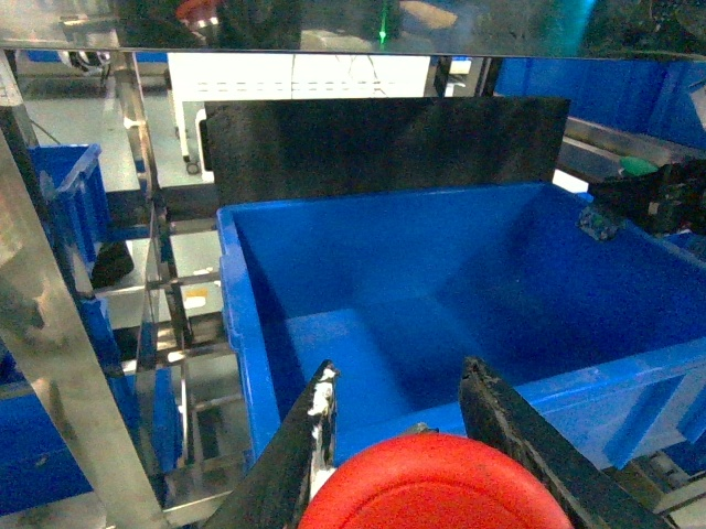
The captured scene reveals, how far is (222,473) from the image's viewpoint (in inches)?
16.15

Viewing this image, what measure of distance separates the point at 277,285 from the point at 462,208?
26.7 cm

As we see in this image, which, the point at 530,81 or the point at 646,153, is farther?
the point at 530,81

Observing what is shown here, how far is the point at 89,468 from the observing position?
0.302 m

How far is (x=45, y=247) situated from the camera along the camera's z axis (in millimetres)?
202

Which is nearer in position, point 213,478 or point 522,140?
point 213,478

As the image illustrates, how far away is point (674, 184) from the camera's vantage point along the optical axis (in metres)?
0.476

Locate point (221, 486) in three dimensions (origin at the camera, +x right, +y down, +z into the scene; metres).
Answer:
(-0.128, 0.190, 0.401)

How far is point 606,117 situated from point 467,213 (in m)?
0.498

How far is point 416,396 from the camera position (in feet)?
1.664

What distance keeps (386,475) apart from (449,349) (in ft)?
1.722

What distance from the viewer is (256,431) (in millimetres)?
253

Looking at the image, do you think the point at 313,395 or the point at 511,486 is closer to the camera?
the point at 511,486

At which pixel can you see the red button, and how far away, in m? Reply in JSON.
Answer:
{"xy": [425, 484], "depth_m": 0.062}

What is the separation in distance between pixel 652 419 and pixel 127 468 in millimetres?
412

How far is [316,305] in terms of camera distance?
60.6cm

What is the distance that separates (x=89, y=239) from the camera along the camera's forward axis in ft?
2.384

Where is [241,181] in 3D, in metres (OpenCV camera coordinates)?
(-0.139, -0.106, 0.505)
